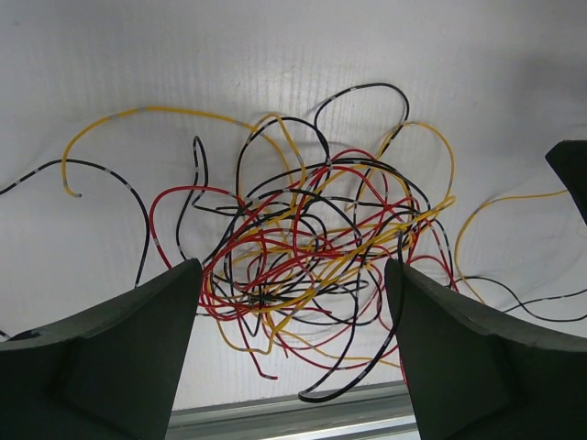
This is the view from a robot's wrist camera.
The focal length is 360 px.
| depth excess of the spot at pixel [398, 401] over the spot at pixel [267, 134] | 4.1 inches |
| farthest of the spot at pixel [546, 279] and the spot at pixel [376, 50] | The spot at pixel [546, 279] |
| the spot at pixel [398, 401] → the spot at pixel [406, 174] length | 7.8 inches |
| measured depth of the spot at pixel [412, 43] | 7.4 inches |
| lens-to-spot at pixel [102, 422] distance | 3.0 inches |
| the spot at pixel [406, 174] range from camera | 8.5 inches |
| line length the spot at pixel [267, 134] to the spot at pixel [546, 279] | 10.0 inches |
